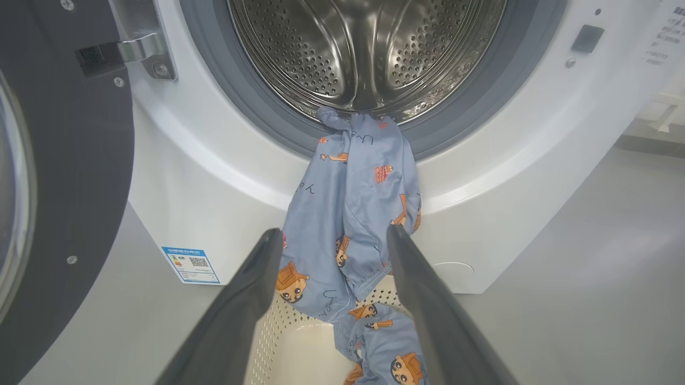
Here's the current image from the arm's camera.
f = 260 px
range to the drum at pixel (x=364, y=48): 52 cm.
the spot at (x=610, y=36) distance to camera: 22 cm.
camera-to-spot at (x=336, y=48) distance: 53 cm.
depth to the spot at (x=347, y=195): 29 cm.
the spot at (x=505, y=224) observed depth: 36 cm.
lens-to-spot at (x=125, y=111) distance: 21 cm.
